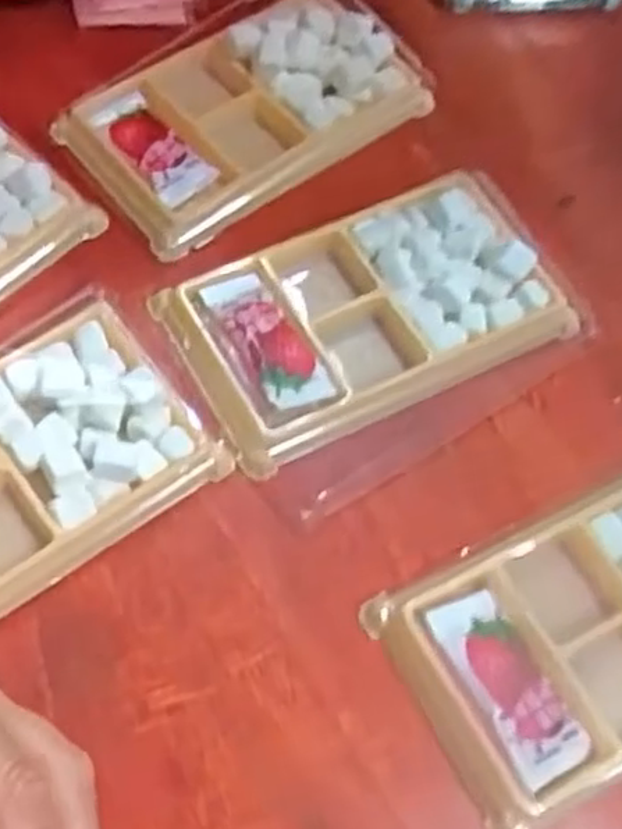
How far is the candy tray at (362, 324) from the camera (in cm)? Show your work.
Opposite edges: (202, 394), (530, 242)
Physical span: about 12.8 cm
Apparent span = sqrt((530 - 202)^2 + (394 - 242)^2) = 362 px
Focal length: about 910 px
Distance from the camera = focal length * physical span / apparent span = 910 * 12.8 / 362 = 32.2 cm
